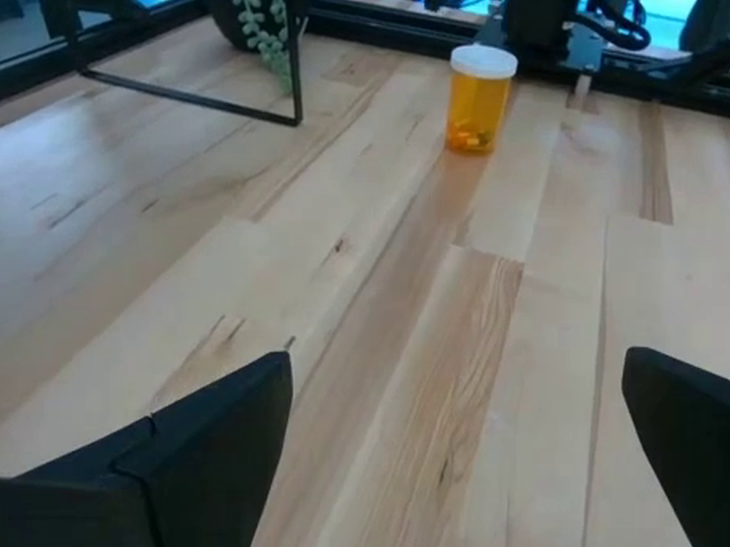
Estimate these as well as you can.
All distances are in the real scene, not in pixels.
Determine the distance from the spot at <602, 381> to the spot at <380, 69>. 379 millimetres
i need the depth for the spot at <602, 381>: 229 millimetres
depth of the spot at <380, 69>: 501 millimetres
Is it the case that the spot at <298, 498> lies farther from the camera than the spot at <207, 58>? no
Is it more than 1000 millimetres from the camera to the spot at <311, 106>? no
